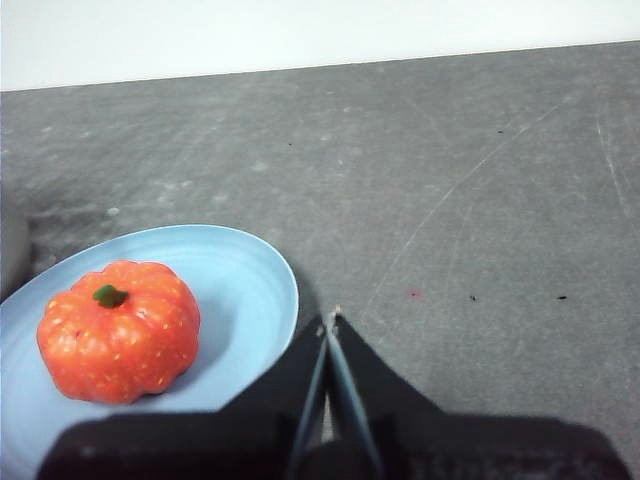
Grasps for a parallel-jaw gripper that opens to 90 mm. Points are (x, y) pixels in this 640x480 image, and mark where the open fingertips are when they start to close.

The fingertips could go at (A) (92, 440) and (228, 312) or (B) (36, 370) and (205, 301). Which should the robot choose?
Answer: B

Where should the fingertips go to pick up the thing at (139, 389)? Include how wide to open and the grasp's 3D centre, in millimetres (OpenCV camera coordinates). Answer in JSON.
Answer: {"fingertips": [[39, 376], [199, 289]], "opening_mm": 90, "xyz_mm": [-112, 50, 250]}

